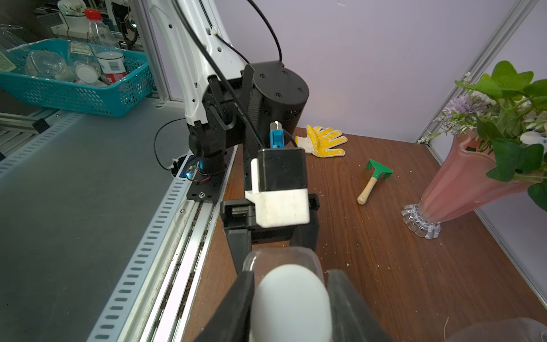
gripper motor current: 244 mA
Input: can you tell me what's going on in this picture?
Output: a robot arm stands over a brown wooden surface with a vase of greenery, a glove and a little garden tool, while a basket of bottles sits off to the side.
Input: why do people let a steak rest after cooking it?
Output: resting helps the meat hold on to more of its juices when you cut it.
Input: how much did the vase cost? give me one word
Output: unknown
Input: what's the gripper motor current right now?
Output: 244 mA
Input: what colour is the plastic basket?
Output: teal blue
Input: How far is the white cap at (x=292, y=307) from my fingertips, in cm? Number only.
Output: 2.1
